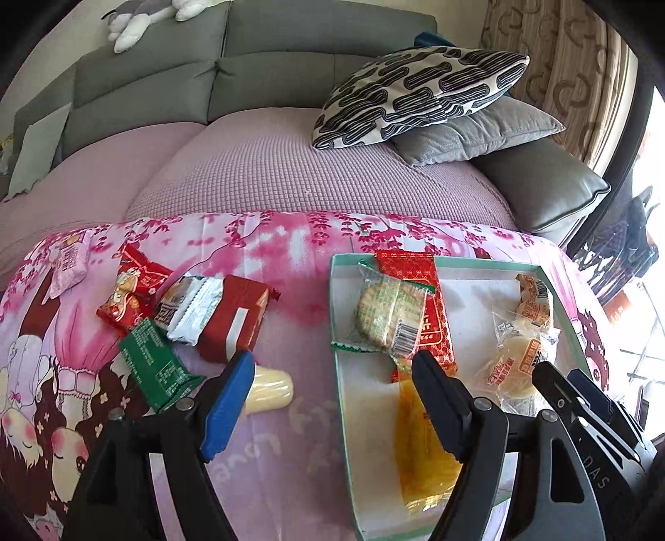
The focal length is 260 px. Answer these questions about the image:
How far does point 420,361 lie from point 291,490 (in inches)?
5.02

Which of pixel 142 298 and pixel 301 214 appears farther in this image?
pixel 301 214

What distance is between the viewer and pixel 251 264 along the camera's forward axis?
0.800 feet

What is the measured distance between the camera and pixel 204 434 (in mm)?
62

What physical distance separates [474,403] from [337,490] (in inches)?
4.99

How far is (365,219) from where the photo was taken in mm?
302

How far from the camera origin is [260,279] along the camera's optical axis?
0.770 feet

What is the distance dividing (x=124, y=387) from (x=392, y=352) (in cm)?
22.0

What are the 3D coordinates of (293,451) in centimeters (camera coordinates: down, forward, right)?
(11.4, 14.9, -2.6)

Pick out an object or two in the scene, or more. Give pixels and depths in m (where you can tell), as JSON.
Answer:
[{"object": "round cracker pack", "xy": [389, 312], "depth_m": 0.175}, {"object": "grey sofa", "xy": [266, 54]}, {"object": "patterned pillow", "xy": [420, 92], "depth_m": 0.303}, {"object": "dark red pack", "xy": [235, 316], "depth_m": 0.185}, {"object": "green pack", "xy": [156, 362], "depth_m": 0.149}, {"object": "pink pack", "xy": [69, 262]}]

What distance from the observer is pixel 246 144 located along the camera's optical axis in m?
0.41

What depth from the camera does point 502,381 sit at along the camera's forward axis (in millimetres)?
156

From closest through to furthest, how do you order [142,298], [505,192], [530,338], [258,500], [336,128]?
[258,500], [530,338], [142,298], [336,128], [505,192]

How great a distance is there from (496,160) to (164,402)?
0.66 metres

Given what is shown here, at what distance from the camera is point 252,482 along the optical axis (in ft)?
0.43

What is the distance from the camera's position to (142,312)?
18.2 centimetres

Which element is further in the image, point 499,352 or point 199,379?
point 499,352

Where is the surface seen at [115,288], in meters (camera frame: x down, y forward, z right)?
(0.002, 0.160, -0.185)
